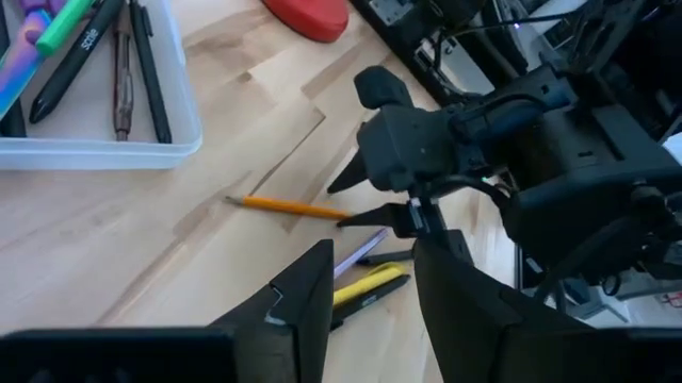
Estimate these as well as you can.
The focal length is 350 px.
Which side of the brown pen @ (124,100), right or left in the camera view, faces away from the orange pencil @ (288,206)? left
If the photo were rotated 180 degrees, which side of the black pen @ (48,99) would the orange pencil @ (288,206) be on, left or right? left
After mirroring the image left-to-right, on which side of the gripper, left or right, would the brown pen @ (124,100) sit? right
